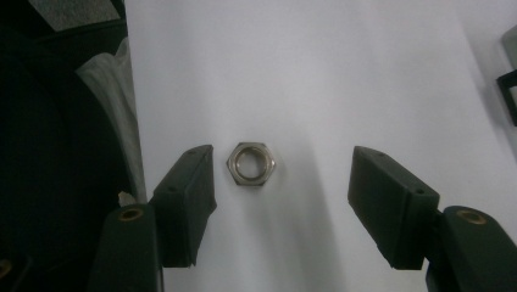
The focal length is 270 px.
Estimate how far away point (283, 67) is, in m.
0.14
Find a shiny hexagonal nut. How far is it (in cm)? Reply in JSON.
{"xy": [250, 163], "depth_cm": 13.2}
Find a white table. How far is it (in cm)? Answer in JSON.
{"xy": [317, 72], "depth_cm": 14.2}
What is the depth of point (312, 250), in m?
0.13
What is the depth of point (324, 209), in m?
0.13
